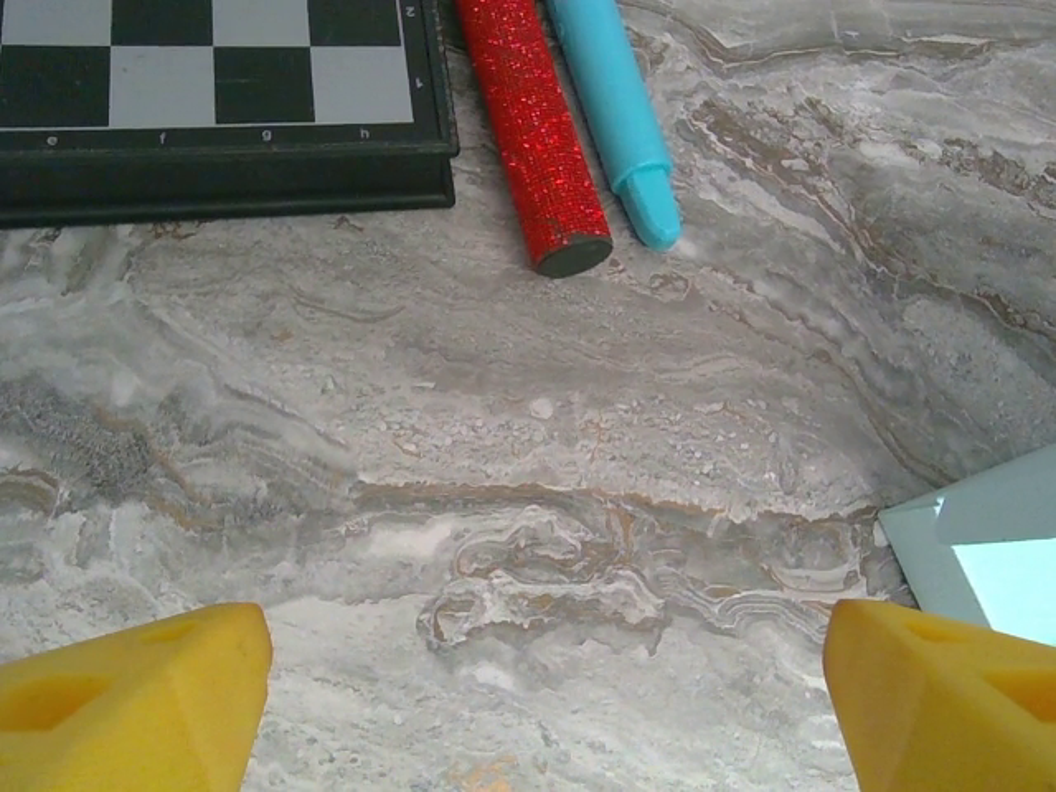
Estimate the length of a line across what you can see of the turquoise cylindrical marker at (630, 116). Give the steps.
Physical size ≈ 3.2 cm
Opposite edges: (590, 131), (652, 109)
Apparent size = √((652 − 590)² + (131 − 109)²) = 66 px
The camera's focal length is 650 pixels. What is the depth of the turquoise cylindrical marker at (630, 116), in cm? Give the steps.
Distance = focal length × physical size ÷ apparent size = 650 × 3.2 ÷ 66 = 31.5 cm
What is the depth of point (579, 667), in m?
0.270
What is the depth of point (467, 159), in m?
0.328
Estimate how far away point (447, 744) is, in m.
0.253
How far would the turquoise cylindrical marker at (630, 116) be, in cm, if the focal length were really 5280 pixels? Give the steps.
Distance = focal length × physical size ÷ apparent size = 5280 × 3.2 ÷ 66 = 256.0 cm
